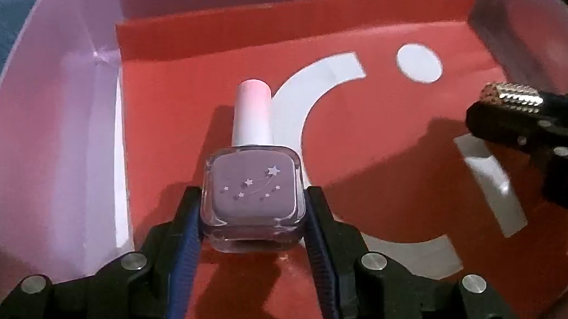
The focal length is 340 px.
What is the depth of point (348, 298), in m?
0.069
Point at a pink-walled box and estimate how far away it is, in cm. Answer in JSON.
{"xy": [33, 99], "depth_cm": 11.0}
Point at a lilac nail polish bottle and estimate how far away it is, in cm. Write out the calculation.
Pixel: (252, 199)
Edges: (205, 168), (301, 163)
Apparent size = √((301 − 205)² + (168 − 163)²) = 96 px
Actual size ≈ 3.4 cm
Depth = focal length × actual size ÷ apparent size = 340 × 3.4 ÷ 96 = 12.0 cm
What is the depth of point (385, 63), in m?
0.199
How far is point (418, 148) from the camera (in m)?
0.164
